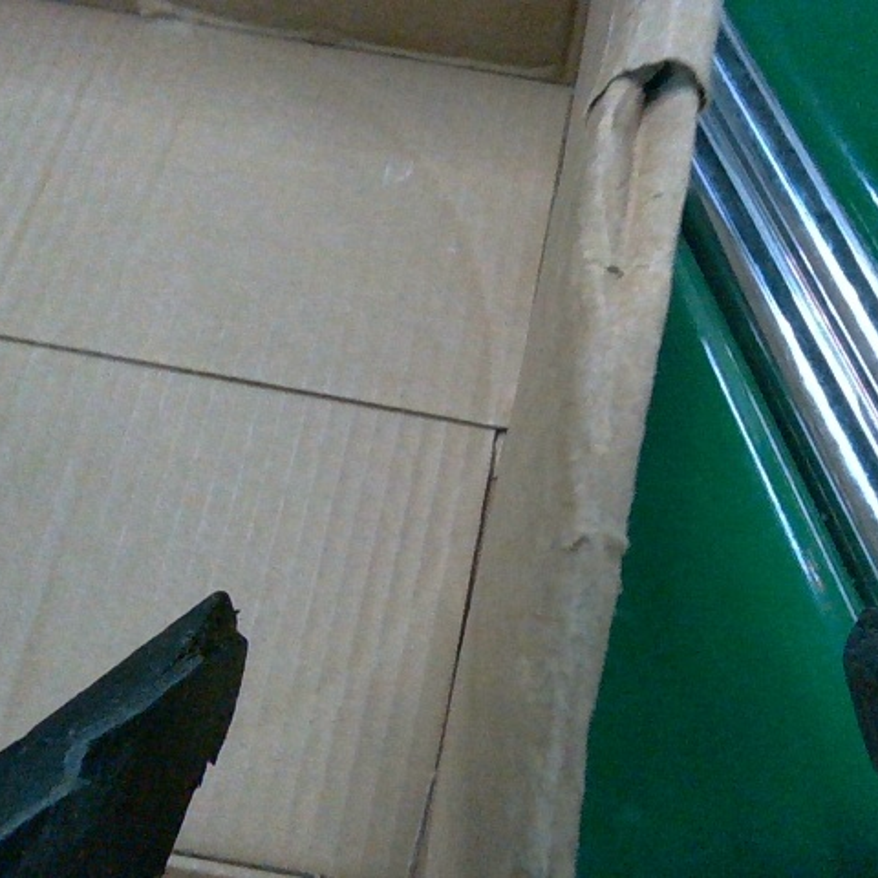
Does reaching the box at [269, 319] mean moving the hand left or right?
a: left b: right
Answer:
a
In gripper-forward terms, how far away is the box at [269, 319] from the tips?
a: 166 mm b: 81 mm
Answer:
a
